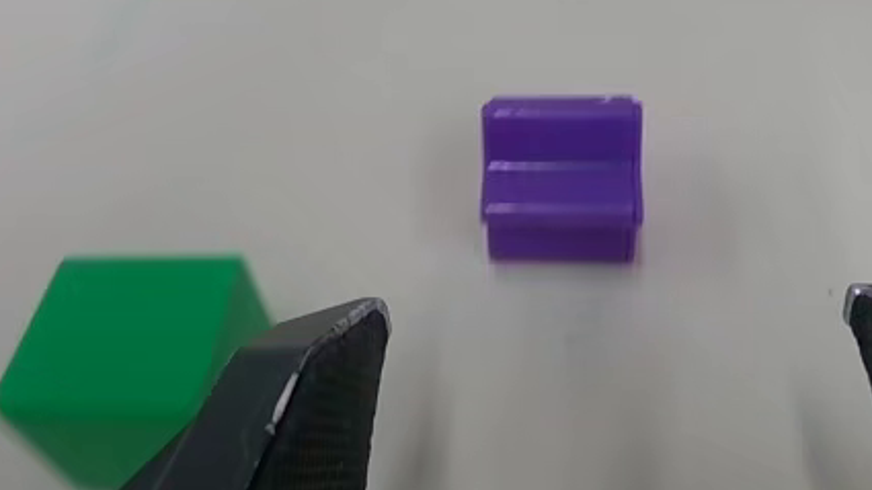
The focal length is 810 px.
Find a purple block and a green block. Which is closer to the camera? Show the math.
Purple block: at (563, 177), depth ≈ 15.1 cm
Green block: at (130, 355), depth ≈ 10.7 cm
Comparison: 10.7 < 15.1
Closer: green block
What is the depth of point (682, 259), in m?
0.154
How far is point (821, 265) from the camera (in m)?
0.152
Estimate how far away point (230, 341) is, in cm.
11.5
